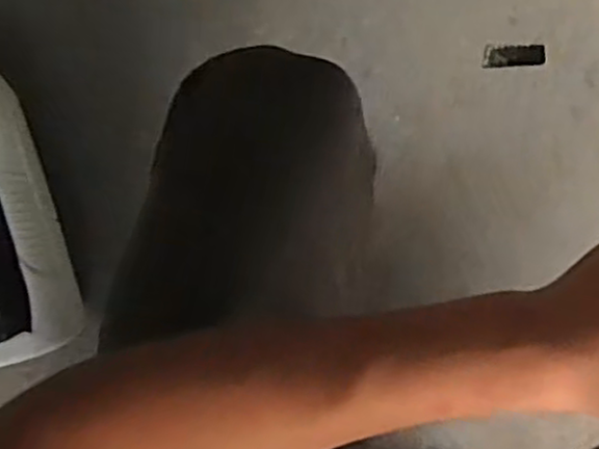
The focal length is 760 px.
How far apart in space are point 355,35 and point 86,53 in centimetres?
29.6

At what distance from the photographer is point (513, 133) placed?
0.76 metres

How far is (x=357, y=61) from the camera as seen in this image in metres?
0.74

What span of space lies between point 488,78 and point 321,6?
180mm

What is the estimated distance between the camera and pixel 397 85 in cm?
74.7

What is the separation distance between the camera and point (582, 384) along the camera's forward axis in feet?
0.94

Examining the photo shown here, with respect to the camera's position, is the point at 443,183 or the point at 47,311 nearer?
the point at 47,311

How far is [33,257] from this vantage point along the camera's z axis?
66.3cm

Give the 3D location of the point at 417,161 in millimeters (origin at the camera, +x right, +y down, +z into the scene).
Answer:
(119, -65, 761)

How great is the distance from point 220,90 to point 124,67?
1.224 feet

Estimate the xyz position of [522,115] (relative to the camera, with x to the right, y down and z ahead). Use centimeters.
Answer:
(22.3, -11.0, 75.6)

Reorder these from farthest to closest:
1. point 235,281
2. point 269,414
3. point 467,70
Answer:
point 467,70
point 235,281
point 269,414

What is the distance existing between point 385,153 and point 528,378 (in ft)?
1.59

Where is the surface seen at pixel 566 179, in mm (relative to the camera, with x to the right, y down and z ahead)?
(271, -48, 775)

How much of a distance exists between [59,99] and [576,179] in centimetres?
55.2

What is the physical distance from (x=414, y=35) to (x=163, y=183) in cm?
36.1

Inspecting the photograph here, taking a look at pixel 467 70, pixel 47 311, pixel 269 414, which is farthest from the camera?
pixel 467 70

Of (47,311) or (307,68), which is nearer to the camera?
(307,68)

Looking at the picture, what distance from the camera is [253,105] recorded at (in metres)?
0.49

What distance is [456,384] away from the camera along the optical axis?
0.30 meters

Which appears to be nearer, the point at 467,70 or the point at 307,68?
the point at 307,68

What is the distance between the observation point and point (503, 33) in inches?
29.10

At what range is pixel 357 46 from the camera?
73.8cm
